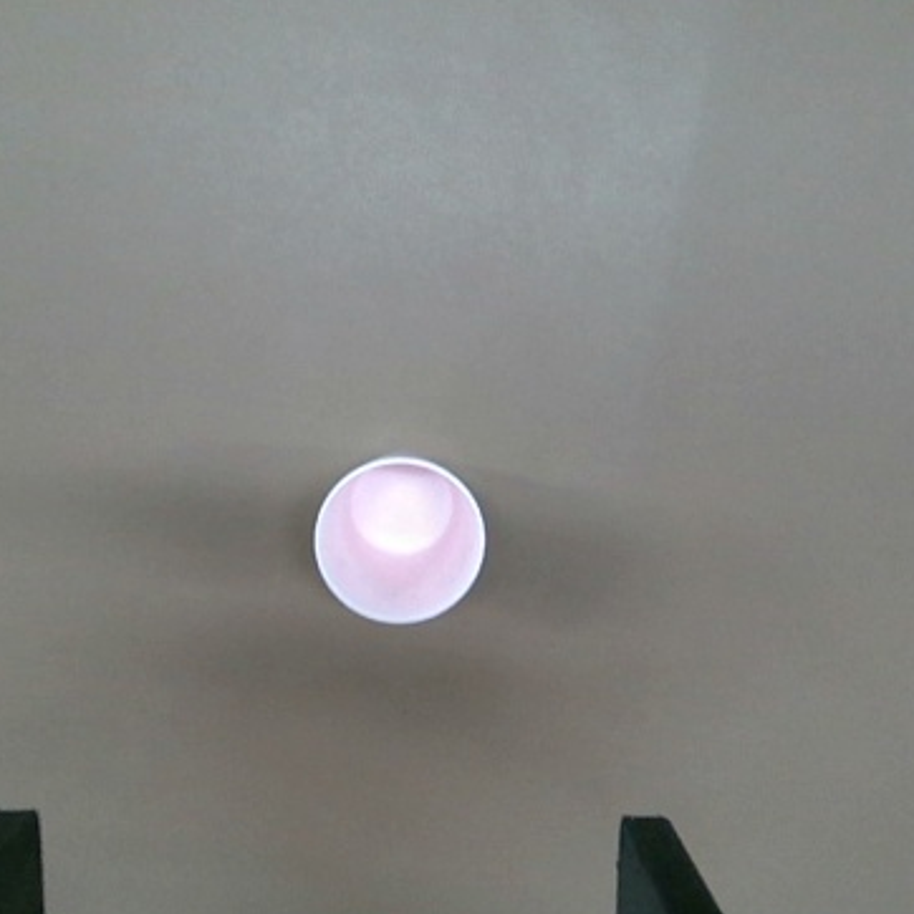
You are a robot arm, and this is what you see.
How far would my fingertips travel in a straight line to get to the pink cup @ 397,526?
I estimate 35.8 cm.
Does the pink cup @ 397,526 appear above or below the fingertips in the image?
In the image, the pink cup @ 397,526 is above the fingertips.
